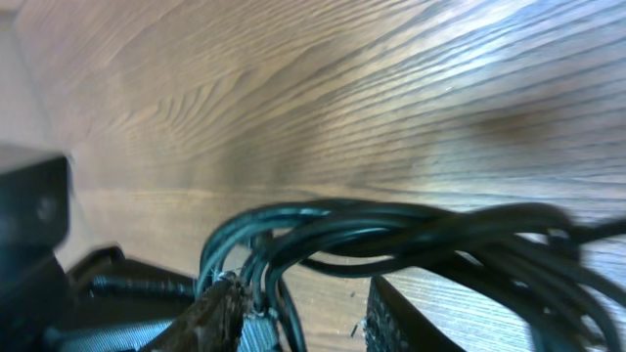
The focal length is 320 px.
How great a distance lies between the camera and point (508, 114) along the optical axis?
19.5cm

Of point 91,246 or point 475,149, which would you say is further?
point 91,246

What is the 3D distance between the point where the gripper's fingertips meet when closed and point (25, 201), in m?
0.105

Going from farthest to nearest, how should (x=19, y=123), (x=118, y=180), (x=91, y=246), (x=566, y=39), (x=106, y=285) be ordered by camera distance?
(x=91, y=246) > (x=19, y=123) > (x=118, y=180) > (x=566, y=39) > (x=106, y=285)

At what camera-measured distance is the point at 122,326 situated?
0.378 ft

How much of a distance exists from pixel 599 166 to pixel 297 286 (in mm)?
287

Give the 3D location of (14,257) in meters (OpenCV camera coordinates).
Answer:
(-0.106, 0.030, 0.113)

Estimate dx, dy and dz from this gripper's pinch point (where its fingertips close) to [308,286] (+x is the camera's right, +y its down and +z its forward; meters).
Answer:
(-0.002, 0.090, 0.256)

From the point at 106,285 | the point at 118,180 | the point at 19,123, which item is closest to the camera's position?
the point at 106,285

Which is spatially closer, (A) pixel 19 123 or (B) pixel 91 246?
(A) pixel 19 123

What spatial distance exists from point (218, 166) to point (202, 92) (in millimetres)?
88

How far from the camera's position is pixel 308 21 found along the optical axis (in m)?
0.257

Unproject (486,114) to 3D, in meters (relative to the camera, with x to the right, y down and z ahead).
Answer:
(0.113, -0.038, 0.202)

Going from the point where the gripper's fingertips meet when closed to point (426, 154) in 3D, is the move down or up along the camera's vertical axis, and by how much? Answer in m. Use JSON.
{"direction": "up", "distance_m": 0.049}

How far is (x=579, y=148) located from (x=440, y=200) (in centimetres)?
8.7

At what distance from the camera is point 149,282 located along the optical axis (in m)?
0.138

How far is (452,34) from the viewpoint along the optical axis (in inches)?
7.89

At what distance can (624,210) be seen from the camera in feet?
0.578

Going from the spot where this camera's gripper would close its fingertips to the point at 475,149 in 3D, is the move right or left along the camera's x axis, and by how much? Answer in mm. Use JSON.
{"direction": "right", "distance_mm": 111}

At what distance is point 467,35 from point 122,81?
461 millimetres

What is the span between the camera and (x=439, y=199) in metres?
0.236

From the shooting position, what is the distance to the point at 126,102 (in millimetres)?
472

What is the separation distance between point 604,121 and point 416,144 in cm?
10.4

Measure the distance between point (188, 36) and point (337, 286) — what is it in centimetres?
31.4

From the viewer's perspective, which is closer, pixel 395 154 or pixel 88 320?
pixel 88 320

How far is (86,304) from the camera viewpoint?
12.3 cm

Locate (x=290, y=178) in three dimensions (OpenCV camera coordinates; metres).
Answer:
(-0.019, 0.004, 0.318)
